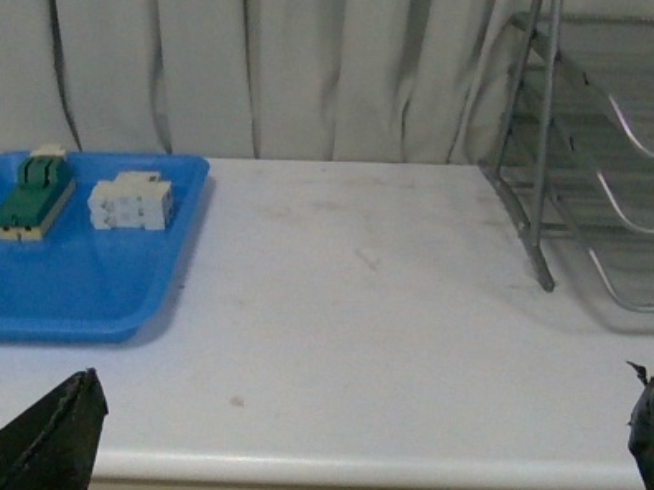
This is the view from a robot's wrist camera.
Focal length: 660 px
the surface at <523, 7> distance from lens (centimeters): 68.3
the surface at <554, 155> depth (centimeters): 73.6
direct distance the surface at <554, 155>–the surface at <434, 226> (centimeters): 17.1
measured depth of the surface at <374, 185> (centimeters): 76.5
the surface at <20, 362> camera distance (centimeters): 48.6
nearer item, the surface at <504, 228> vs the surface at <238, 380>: surface at <238, 380>
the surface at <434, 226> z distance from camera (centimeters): 68.3
